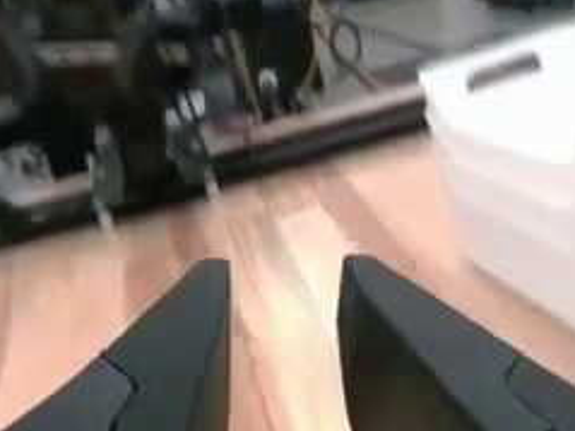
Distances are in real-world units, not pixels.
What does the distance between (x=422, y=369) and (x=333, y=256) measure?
516 mm

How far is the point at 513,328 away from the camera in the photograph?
465 millimetres

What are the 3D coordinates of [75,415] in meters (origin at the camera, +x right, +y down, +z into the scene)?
(-0.017, 0.016, 0.063)

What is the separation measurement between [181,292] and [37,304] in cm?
56.2

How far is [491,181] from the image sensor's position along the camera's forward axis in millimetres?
469

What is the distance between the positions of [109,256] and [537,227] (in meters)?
0.38

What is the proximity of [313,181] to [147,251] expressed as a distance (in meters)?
0.17

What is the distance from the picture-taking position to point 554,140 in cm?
39.5

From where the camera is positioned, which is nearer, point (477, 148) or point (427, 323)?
point (427, 323)

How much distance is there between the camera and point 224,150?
0.82m

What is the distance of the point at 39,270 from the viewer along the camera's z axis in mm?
681

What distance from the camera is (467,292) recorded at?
510 millimetres

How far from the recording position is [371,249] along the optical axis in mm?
592

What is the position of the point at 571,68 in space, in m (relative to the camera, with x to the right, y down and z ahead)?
(0.197, -0.104, 0.562)

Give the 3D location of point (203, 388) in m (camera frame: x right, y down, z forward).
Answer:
(-0.008, 0.016, 0.071)

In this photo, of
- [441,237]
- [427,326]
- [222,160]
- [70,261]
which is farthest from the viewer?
[222,160]

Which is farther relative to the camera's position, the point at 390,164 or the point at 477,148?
the point at 390,164

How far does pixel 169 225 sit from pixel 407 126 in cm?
27.2

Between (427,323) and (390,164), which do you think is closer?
(427,323)

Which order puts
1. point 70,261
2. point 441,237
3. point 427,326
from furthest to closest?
1. point 70,261
2. point 441,237
3. point 427,326

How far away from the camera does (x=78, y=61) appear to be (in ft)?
1.92

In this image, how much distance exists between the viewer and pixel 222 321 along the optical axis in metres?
0.09

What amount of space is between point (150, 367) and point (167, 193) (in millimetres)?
711
